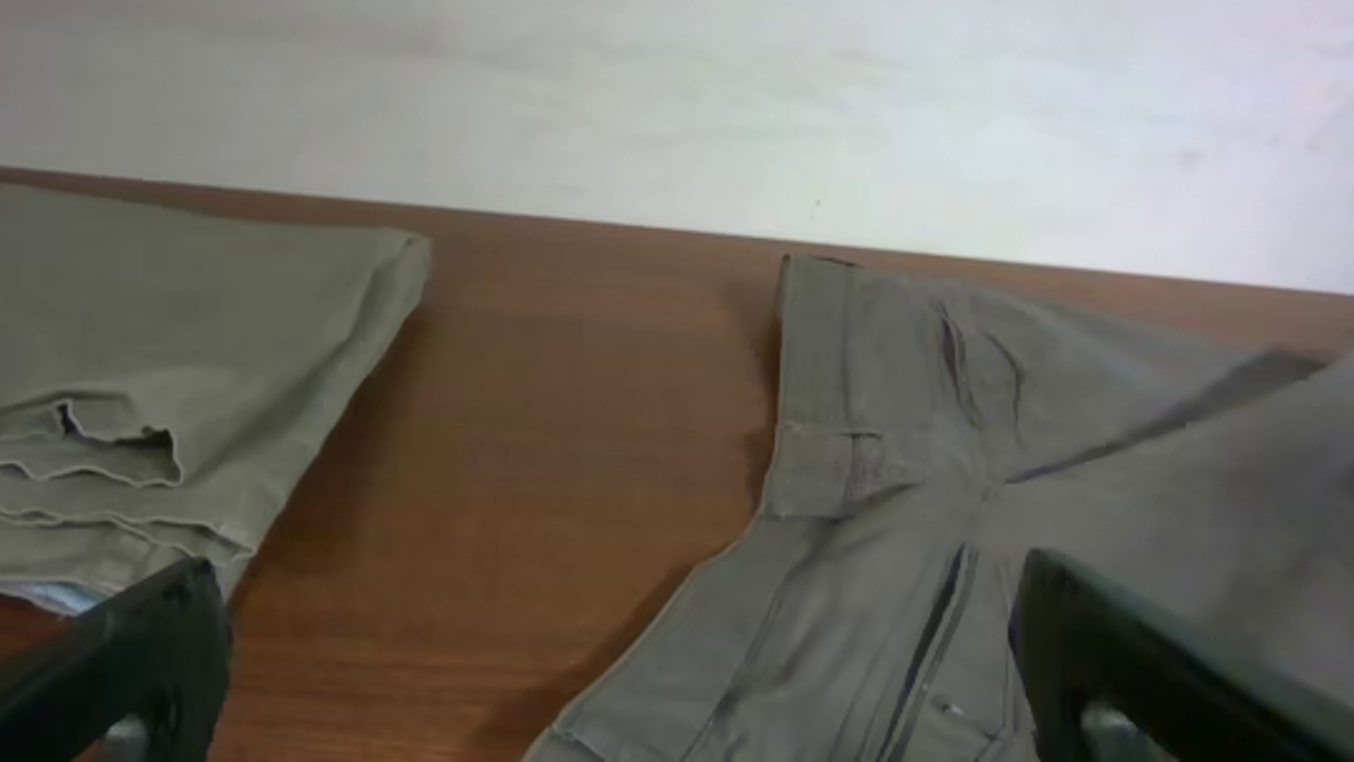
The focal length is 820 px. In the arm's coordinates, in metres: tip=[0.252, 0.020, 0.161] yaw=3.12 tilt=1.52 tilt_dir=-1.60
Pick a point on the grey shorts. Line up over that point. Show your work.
Grey shorts: at (1006, 422)
Where the gripper would land: below the image
Offset right in the image ~ 0.230 m
Offset up in the image ~ 0.299 m
Image right, in the arm's axes = (cos(yaw), sin(yaw)) = (cos(3.12), sin(3.12)) = (-1.000, 0.022)
Image up, in the arm's axes = (-sin(yaw), cos(yaw)) = (-0.022, -1.000)
Move = offset right * image right + offset up * image up = 0.230 * (-1.000, 0.022) + 0.299 * (-0.022, -1.000) = (-0.237, -0.294) m
New position = tip + move = (0.252, 0.020) + (-0.237, -0.294) = (0.015, -0.274) m
Distance to move = sqrt((-0.237)**2 + (-0.294)**2) = 0.378 m
Lined up already (within 0.02 m)? 0.378 >= 0.02, so no
